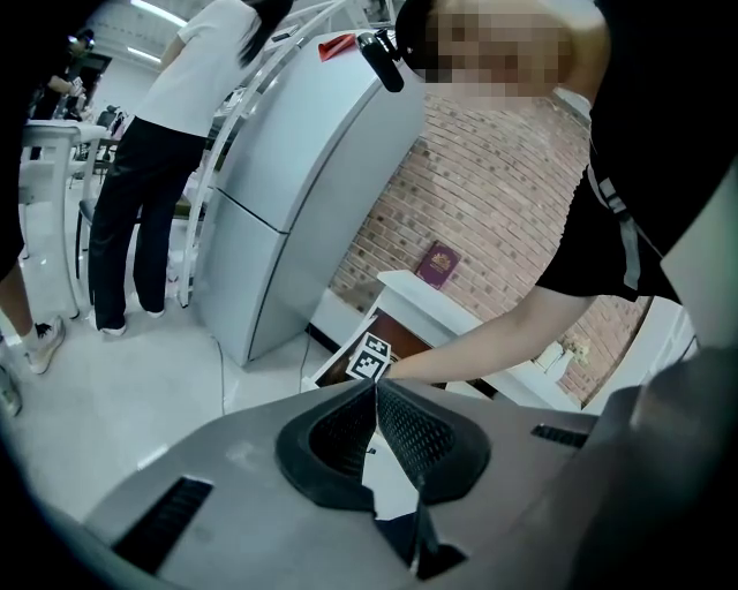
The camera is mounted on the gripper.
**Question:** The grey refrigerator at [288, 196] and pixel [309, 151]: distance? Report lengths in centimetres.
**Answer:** 14.1 cm

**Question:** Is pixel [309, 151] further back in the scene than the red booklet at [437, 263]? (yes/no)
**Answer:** No

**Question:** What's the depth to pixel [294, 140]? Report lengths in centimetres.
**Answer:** 39.4 cm

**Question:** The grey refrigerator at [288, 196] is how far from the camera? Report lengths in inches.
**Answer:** 17.0 in

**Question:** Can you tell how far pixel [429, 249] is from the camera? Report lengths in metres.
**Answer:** 0.907 m

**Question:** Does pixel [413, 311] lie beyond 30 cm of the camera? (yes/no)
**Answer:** Yes

